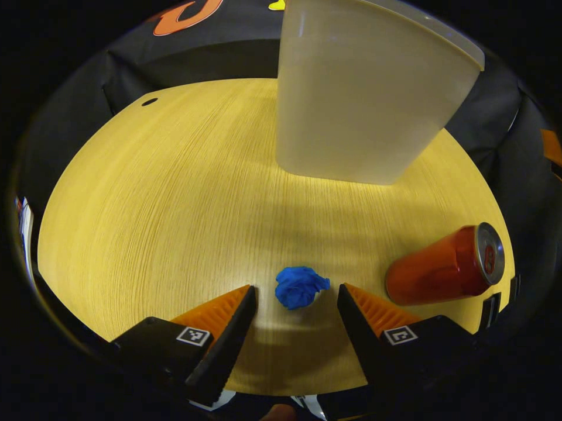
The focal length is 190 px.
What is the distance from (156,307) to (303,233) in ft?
0.546

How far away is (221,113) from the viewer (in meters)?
0.287

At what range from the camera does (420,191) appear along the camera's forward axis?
0.220 m

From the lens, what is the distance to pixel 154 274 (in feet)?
0.455

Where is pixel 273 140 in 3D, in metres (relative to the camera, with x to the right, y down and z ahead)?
(-0.012, -0.112, 0.245)

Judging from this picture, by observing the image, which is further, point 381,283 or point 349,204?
point 349,204

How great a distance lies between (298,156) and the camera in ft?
0.602

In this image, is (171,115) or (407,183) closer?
(407,183)

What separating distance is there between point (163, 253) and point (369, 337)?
0.180m

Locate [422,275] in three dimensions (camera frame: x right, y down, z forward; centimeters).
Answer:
(10.3, 5.5, 10.1)

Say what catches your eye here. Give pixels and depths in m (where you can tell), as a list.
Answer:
- crumpled blue paper ball (300,287)
- yellow wooden counter (161,205): 0.179 m

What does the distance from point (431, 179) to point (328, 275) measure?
25.8 cm

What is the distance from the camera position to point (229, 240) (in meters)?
0.164

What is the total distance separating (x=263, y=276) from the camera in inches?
5.84

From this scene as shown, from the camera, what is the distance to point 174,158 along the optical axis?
0.218m

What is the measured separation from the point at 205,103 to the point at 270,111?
0.508ft

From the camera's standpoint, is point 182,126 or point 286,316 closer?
point 286,316

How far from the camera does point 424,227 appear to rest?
185 millimetres
